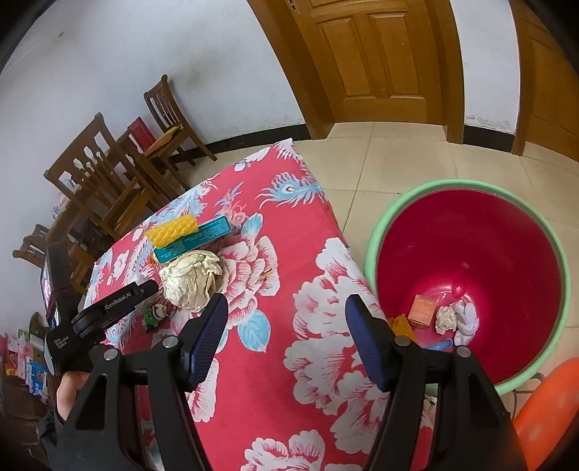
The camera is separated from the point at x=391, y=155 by 104.9 cm.
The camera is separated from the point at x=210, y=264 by 22.3 cm.
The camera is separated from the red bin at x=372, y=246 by 21.3 cm.
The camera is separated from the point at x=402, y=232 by 24.4 cm.
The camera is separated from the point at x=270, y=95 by 122.3 cm.
